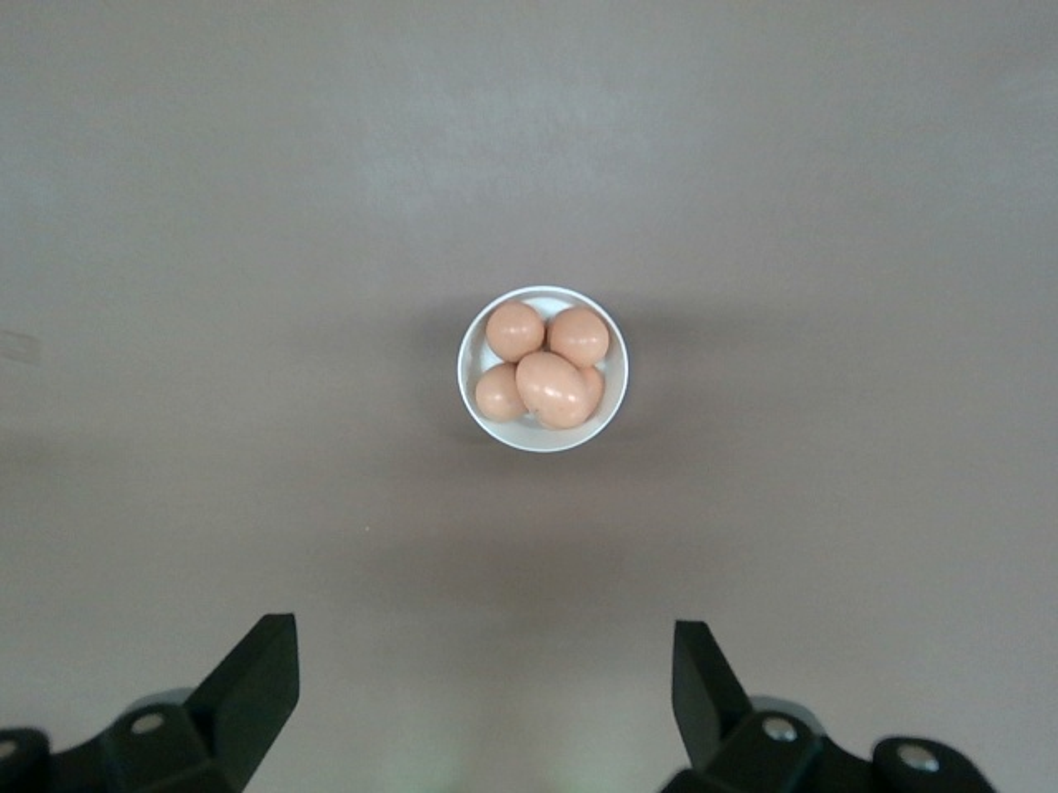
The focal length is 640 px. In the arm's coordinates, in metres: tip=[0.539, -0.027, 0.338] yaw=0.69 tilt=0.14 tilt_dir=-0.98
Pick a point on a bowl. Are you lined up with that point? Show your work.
Bowl: pixel (519, 433)
Spot straight below the gripper: (518, 384)
Offset right in the picture: about 0.000 m
Offset up in the picture: about -0.041 m
Picture right, in the arm's axes = (cos(yaw), sin(yaw)) = (cos(0.69), sin(0.69)) = (0.771, 0.637)
Picture up, in the arm's axes = (-sin(yaw), cos(yaw)) = (-0.637, 0.771)
Move = offset right * picture right + offset up * picture up = 0.000 * (0.771, 0.637) + (-0.041) * (-0.637, 0.771) = (0.026, -0.032) m
New position = tip + move = (0.539, -0.027) + (0.026, -0.032) = (0.565, -0.059) m
Length of the move = sqrt(0.026^2 + (-0.032)^2) = 0.041 m
Lined up (within 0.02 m)? 0.041 >= 0.02, so no
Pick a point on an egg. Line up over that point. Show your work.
Egg: pixel (516, 329)
Spot straight below the gripper: (518, 384)
Offset right in the picture: about -0.001 m
Offset up in the picture: about 0.036 m
Picture right, in the arm's axes = (cos(yaw), sin(yaw)) = (cos(0.69), sin(0.69)) = (0.771, 0.637)
Picture up, in the arm's axes = (-sin(yaw), cos(yaw)) = (-0.637, 0.771)
Move = offset right * picture right + offset up * picture up = -0.001 * (0.771, 0.637) + 0.036 * (-0.637, 0.771) = (-0.024, 0.027) m
New position = tip + move = (0.539, -0.027) + (-0.024, 0.027) = (0.515, 0.000) m
Length of the move = sqrt((-0.024)^2 + 0.027^2) = 0.036 m
Lined up before moving (within 0.02 m)? 0.036 >= 0.02, so no
